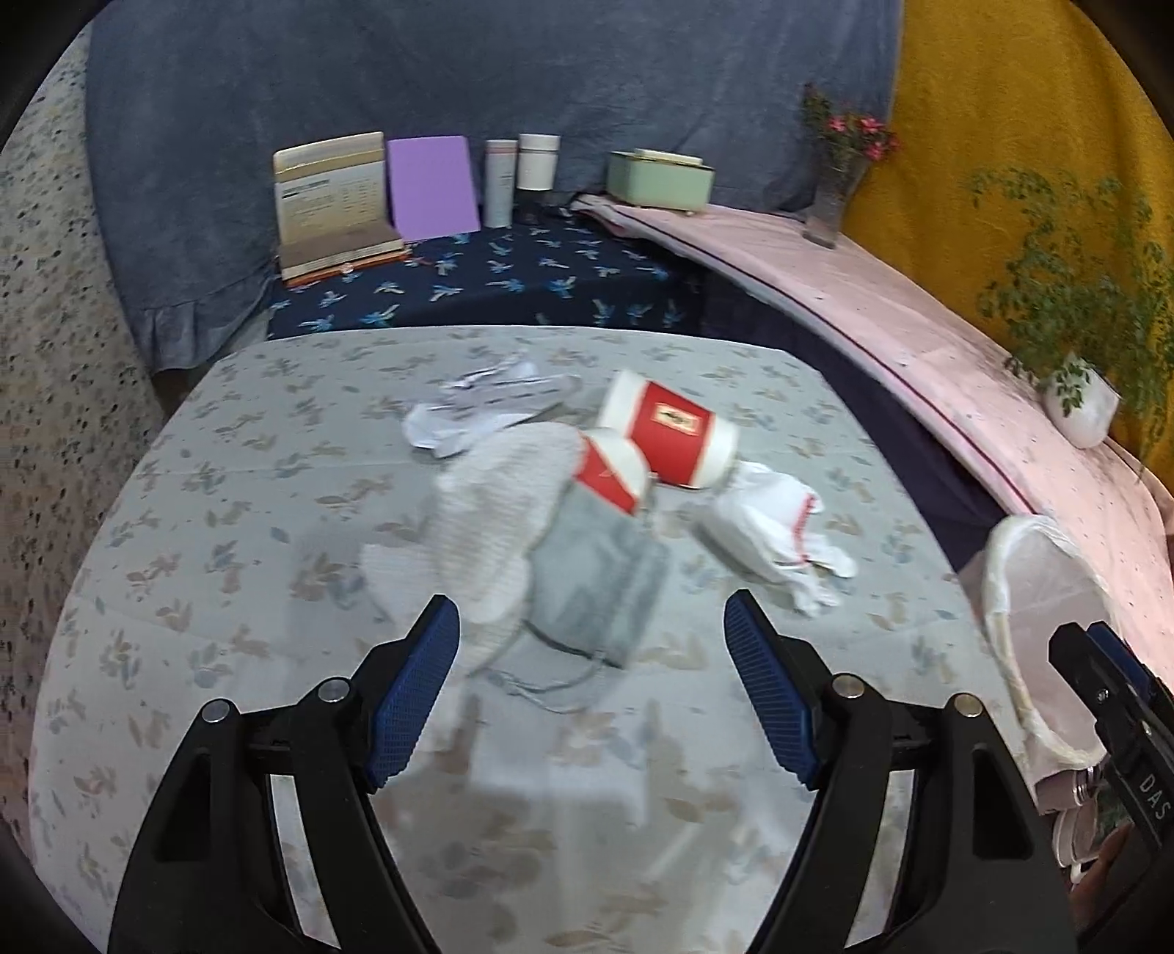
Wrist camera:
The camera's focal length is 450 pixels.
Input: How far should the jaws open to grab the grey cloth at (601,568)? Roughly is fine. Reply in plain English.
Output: The true width of the grey cloth at (601,568) is 0.06 meters.
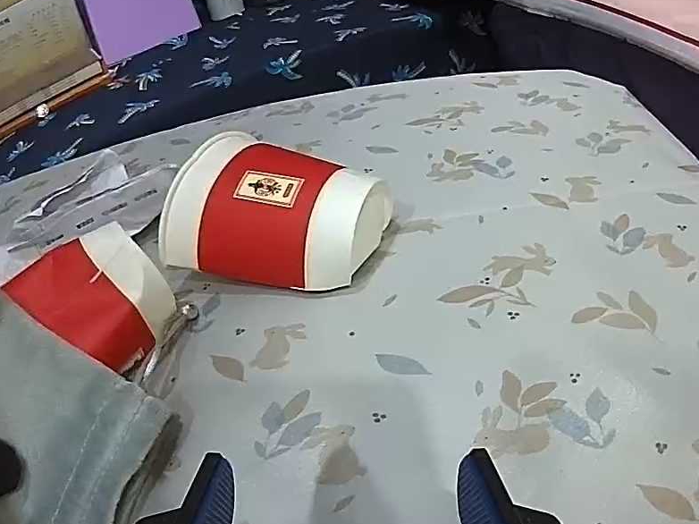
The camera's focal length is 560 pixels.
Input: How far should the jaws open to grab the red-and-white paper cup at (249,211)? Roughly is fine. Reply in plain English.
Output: The true width of the red-and-white paper cup at (249,211) is 0.06 meters.
